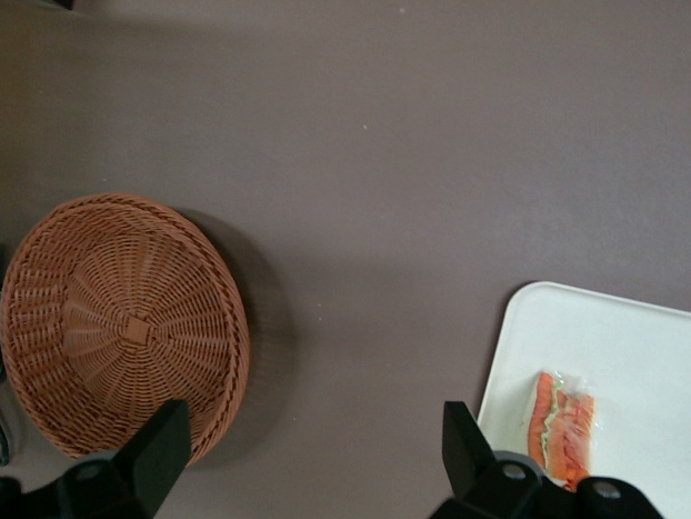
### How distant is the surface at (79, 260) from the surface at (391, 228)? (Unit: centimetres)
35.1

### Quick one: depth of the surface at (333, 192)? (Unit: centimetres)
43.3

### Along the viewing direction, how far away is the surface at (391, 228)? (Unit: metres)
0.423

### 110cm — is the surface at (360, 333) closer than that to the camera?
Yes.

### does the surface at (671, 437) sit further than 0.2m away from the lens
Yes.

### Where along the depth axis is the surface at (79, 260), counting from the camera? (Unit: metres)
0.486

